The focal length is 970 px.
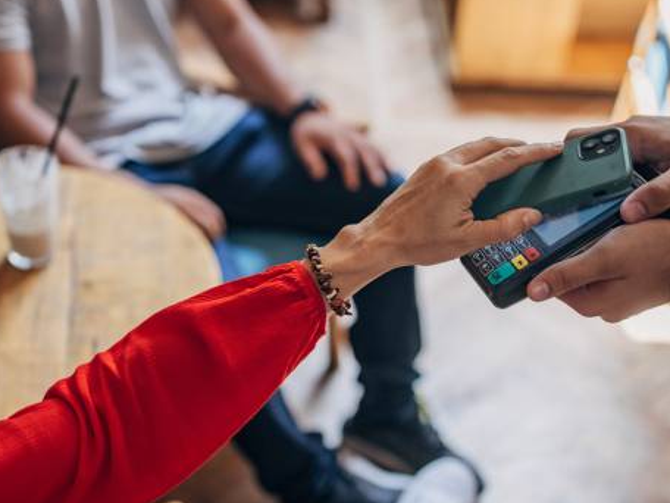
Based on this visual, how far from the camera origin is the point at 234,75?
6.24ft

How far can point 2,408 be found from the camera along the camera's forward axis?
1.12 m

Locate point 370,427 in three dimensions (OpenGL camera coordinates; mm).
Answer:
(64, -316, -1762)

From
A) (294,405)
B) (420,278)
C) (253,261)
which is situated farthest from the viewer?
(420,278)

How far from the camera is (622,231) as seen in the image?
0.97m

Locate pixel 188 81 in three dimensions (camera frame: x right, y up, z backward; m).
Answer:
(-0.27, 0.32, -1.82)

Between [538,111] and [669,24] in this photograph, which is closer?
[669,24]

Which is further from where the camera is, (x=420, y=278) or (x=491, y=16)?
(x=491, y=16)

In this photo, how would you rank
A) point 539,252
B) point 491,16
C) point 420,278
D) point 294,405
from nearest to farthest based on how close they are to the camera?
1. point 539,252
2. point 294,405
3. point 420,278
4. point 491,16

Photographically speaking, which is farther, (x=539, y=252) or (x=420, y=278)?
(x=420, y=278)

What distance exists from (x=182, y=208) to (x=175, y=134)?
22 cm

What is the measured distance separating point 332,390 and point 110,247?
704 millimetres

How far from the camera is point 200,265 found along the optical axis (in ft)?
4.38

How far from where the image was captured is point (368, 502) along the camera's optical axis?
165 cm

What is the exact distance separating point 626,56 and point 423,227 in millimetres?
2126

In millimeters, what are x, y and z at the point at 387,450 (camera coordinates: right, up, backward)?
(93, -358, -1760)

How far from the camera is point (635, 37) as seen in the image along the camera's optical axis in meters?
2.92

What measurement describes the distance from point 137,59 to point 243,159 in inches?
10.7

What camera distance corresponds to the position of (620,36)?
9.71ft

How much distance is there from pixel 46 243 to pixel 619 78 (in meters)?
1.99

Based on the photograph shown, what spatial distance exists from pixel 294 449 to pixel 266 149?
1.74 feet

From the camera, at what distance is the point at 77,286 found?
4.24 ft

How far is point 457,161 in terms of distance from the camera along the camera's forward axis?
0.98m
